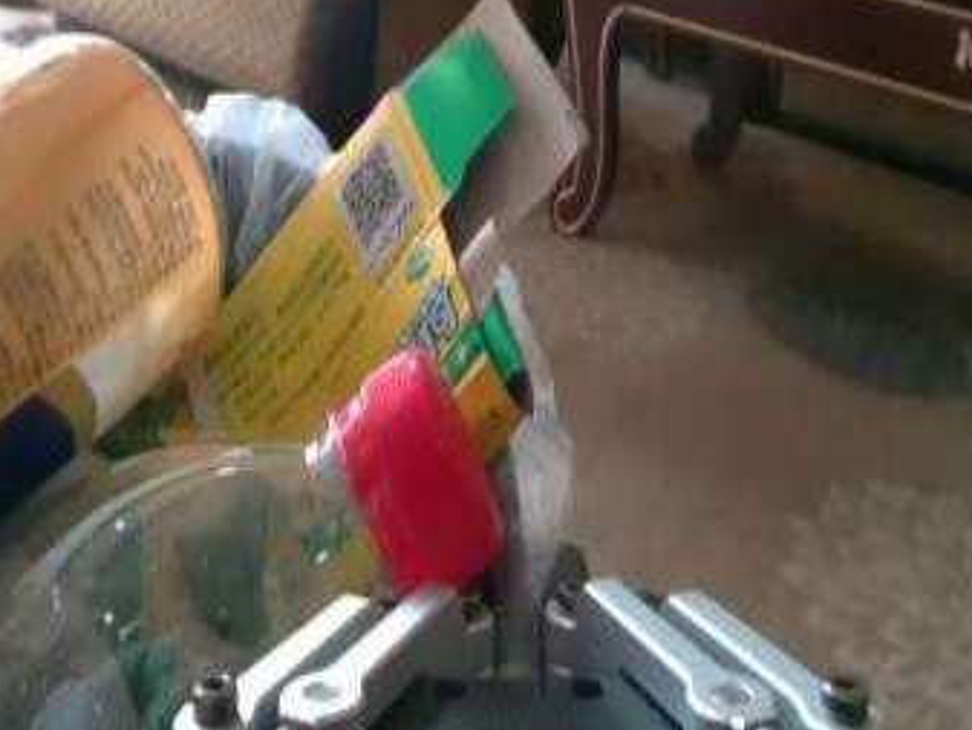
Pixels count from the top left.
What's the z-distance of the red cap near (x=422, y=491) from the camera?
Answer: 6.4 in
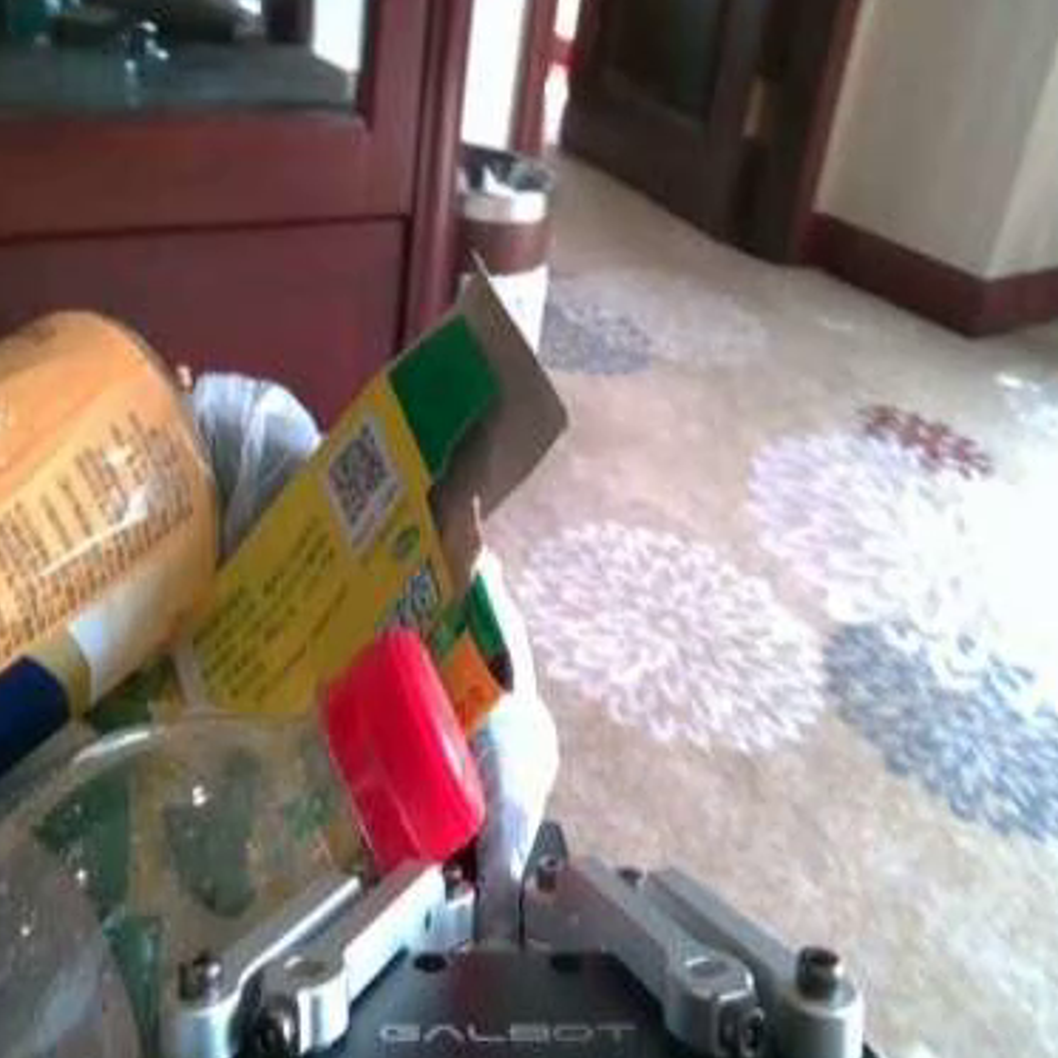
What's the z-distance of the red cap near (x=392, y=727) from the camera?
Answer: 6.4 in
